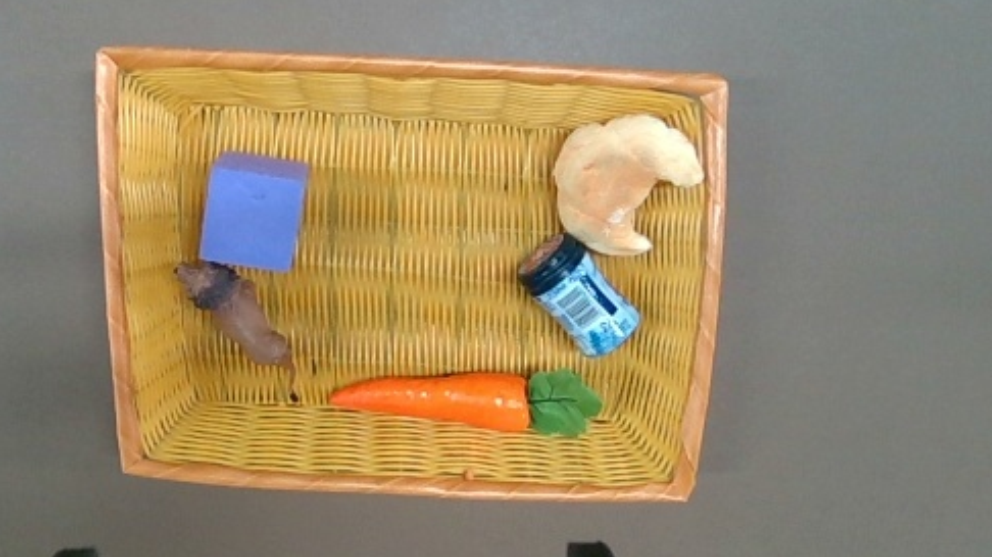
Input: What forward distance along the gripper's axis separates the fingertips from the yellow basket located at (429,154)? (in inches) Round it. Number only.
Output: 16
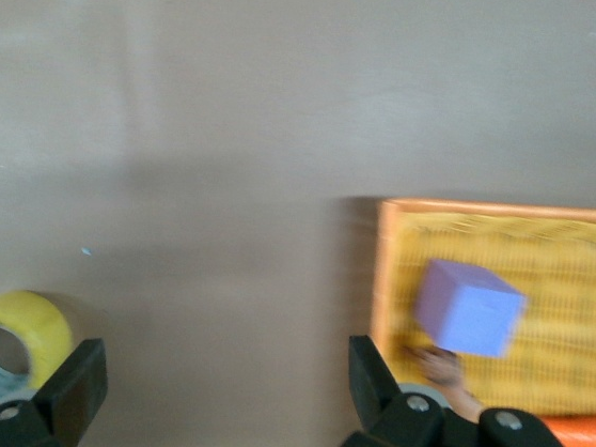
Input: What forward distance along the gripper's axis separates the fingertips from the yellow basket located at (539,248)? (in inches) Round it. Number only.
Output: 9
